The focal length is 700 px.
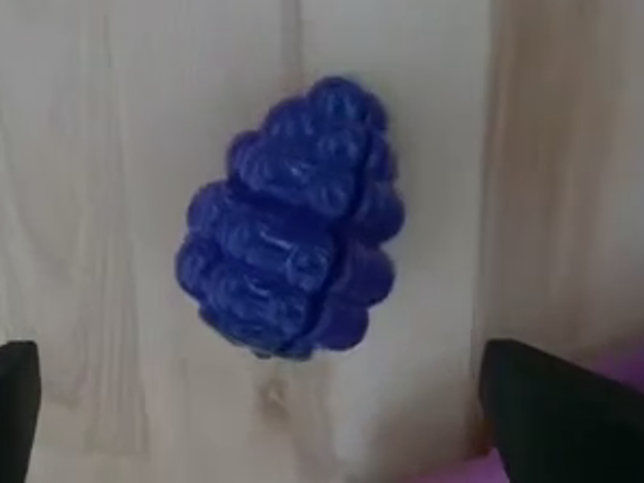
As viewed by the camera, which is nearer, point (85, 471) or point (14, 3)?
point (14, 3)

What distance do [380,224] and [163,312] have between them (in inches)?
3.08

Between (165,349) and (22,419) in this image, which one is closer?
(22,419)

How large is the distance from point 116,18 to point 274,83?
46mm

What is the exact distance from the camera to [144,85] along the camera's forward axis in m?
0.184

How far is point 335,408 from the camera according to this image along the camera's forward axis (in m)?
0.207

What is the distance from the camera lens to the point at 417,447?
0.208m

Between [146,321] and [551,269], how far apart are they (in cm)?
11.2

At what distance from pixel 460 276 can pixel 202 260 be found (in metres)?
0.071

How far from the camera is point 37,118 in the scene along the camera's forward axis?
7.50 inches

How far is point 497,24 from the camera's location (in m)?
0.170

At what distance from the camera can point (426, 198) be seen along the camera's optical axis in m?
0.185

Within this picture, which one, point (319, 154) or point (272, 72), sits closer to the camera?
point (319, 154)

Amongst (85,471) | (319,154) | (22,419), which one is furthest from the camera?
(85,471)

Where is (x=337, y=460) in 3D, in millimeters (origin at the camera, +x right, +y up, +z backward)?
(4, -66, -213)

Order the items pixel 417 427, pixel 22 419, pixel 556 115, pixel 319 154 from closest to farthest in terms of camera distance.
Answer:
pixel 22 419, pixel 319 154, pixel 556 115, pixel 417 427

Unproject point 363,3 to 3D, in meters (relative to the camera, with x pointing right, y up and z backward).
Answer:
(0.009, 0.057, -0.172)

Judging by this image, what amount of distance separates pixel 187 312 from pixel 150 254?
0.021 metres

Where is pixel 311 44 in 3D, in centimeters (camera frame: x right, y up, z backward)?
(-0.3, 4.9, -17.6)

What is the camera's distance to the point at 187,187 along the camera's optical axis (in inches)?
7.54

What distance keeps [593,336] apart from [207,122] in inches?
4.46

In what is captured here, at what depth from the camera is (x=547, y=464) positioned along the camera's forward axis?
95 mm

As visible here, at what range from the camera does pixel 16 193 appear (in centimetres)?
19.9
